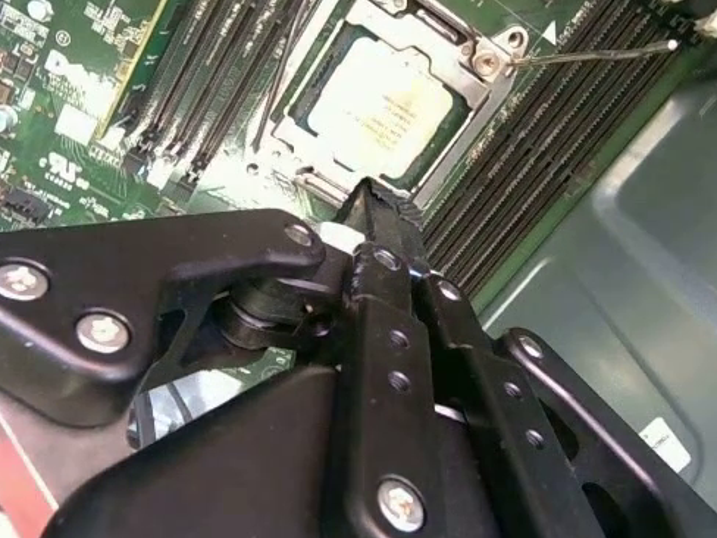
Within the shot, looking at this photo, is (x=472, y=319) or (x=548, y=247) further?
(x=548, y=247)

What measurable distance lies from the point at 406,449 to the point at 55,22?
20.7 cm

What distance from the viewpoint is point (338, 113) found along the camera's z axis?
0.707 ft

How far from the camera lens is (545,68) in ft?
0.713

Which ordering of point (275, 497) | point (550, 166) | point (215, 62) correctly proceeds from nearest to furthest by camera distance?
point (275, 497) < point (215, 62) < point (550, 166)

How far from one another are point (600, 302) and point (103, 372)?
182 mm

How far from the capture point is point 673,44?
211 mm

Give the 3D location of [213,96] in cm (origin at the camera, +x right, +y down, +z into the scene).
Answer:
(-5.5, -6.5, 21.5)

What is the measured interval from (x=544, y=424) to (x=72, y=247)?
7.7 cm

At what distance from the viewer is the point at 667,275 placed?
18.8 cm

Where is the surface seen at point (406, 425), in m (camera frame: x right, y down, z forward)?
(0.006, 0.021, 0.078)

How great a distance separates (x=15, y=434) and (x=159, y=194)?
18.3 centimetres

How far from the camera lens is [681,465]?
0.497ft

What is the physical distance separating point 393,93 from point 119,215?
123 mm

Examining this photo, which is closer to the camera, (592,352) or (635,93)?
(592,352)

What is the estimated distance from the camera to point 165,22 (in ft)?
0.607

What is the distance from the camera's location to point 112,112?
0.614 feet

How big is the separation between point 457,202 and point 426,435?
0.172 metres

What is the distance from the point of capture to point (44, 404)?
2.67 inches

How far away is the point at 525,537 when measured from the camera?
0.074m

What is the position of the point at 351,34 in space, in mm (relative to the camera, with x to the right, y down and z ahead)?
(-2, -84, 205)

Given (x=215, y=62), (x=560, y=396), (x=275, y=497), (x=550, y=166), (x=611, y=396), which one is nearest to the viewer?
(x=275, y=497)
